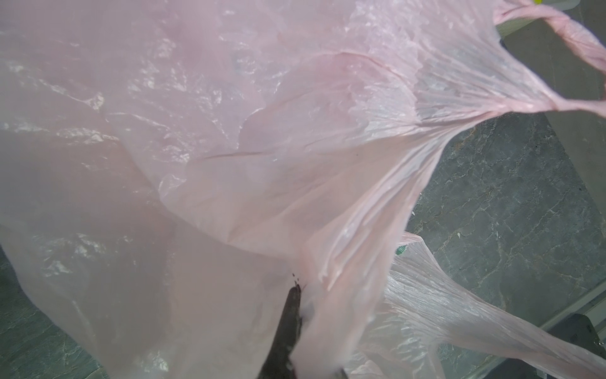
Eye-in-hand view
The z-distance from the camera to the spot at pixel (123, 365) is 8 in.
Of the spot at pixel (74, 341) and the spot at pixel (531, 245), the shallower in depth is the spot at pixel (74, 341).
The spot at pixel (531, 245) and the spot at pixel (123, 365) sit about 22 in from each other.
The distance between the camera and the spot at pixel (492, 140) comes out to 15 in.
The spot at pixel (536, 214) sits 14 in from the camera.
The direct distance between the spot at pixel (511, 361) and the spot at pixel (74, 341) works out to 21 in.
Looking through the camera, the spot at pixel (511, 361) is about 11 in away.
